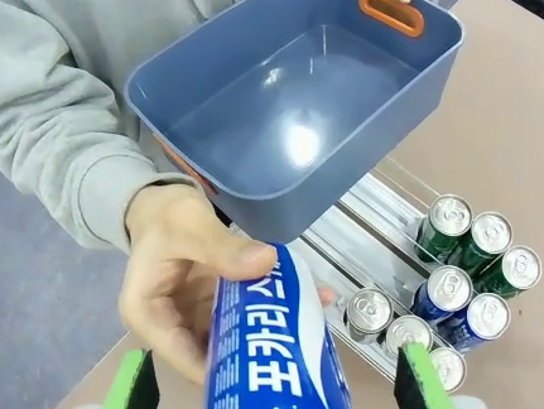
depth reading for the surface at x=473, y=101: 0.718 meters
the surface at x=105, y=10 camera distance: 0.397 meters
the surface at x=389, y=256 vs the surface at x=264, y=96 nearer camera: the surface at x=264, y=96
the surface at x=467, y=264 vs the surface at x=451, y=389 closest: the surface at x=451, y=389
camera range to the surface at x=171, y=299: 0.245 meters
